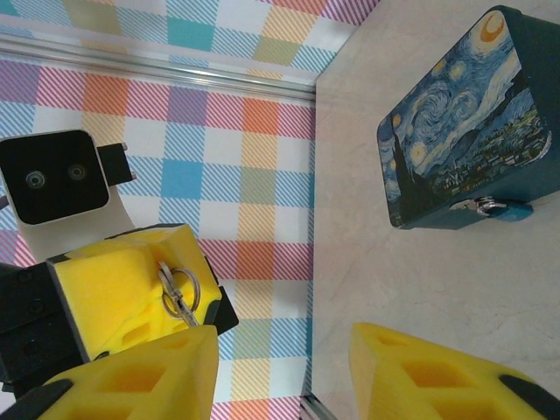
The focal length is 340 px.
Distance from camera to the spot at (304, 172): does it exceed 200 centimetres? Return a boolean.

False

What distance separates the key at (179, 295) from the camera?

~11.0 centimetres

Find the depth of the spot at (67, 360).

~14.9 centimetres

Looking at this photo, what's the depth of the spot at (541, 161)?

~21.7 centimetres

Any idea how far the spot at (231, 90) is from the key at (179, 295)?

~79.4 centimetres

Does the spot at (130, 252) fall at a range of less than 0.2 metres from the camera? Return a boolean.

True

